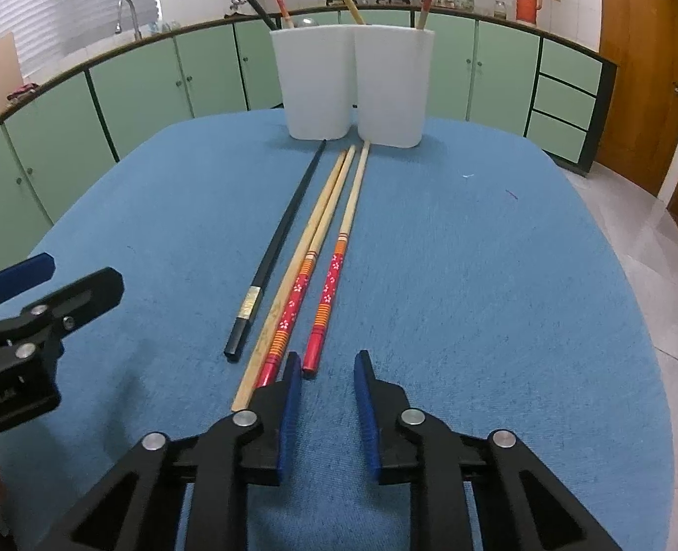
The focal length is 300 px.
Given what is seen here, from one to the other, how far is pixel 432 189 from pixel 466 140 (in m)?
0.135

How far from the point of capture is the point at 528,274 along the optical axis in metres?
0.160

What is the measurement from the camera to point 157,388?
118mm

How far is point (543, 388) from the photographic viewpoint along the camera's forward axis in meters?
0.111

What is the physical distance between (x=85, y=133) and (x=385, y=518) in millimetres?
1520

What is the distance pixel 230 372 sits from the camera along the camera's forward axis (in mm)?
126

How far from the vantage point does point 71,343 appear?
133 mm

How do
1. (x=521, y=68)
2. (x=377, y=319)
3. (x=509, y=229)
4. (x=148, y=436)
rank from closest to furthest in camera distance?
(x=148, y=436) → (x=377, y=319) → (x=509, y=229) → (x=521, y=68)

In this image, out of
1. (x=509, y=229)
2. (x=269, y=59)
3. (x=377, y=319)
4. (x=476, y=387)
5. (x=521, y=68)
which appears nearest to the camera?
(x=476, y=387)

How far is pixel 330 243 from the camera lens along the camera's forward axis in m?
0.182

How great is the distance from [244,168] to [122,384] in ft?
0.688

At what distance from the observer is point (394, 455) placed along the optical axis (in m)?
0.063

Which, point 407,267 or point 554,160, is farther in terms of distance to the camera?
point 554,160

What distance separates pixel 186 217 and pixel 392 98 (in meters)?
0.205

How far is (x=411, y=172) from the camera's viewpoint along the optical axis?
0.788 ft

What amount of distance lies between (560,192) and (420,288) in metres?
0.208

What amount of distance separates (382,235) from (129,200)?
248 millimetres

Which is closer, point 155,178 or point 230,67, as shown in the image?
point 155,178

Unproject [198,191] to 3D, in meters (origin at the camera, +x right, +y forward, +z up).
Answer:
(-0.121, 0.237, 0.074)

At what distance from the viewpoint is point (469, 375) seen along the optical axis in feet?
0.395

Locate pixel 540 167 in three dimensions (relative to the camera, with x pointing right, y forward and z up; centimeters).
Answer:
(22.1, 26.4, 11.9)

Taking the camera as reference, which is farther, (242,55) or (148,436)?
(242,55)

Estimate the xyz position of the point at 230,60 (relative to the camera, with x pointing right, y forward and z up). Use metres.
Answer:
(-0.625, 1.377, 1.275)
